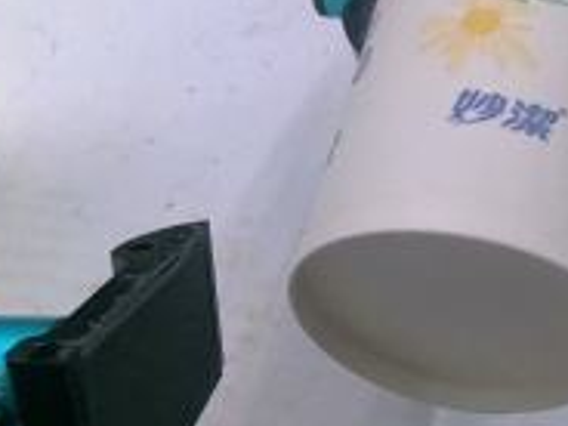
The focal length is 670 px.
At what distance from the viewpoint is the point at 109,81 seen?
358 mm

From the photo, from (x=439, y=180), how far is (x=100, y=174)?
22.9 centimetres

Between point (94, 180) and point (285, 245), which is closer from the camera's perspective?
point (285, 245)

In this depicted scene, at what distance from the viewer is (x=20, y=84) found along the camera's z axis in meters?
0.36

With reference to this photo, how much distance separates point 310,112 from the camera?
13.14 inches

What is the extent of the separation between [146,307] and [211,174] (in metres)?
0.22

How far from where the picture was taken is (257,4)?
0.41 meters

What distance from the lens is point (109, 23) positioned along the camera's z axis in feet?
1.31

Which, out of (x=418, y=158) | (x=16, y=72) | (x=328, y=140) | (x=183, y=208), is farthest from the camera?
(x=16, y=72)

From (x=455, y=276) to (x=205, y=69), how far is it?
282 mm

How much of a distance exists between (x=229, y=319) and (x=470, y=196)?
16.0 centimetres

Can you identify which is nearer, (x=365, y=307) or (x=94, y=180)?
(x=365, y=307)

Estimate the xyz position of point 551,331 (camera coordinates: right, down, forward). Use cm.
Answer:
(4.4, 2.0, 10.4)

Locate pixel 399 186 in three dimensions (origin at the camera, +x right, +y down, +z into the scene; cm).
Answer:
(1.8, -0.4, 10.4)

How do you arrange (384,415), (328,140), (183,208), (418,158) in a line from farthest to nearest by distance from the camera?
(328,140)
(183,208)
(384,415)
(418,158)

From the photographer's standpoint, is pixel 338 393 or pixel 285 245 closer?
pixel 338 393

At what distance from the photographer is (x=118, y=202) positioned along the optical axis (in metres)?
0.29

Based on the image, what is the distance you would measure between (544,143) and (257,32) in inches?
12.05

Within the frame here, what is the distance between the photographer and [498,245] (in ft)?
0.31

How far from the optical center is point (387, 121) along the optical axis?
11.4cm

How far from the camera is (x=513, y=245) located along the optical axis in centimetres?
9.3

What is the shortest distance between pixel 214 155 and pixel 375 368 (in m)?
0.20

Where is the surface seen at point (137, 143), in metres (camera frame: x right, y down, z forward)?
(-0.063, -0.031, 0.321)
